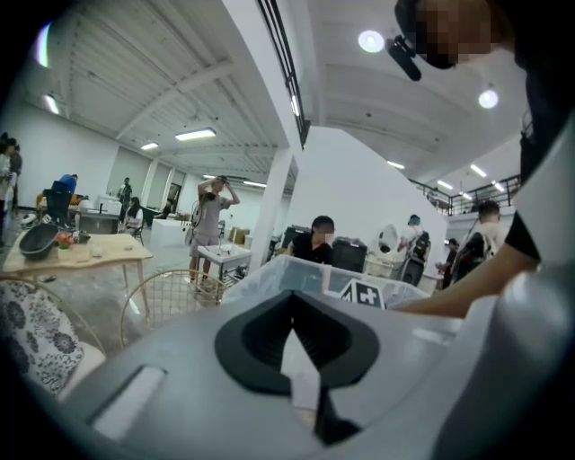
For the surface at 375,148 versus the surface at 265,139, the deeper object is the surface at 375,148.
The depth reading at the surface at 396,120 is 3.62 metres.
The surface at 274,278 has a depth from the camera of 0.47 metres.
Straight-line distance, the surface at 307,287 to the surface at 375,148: 7.52 metres.
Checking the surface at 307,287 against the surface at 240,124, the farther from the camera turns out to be the surface at 240,124.
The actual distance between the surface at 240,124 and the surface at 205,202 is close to 1.55 metres.
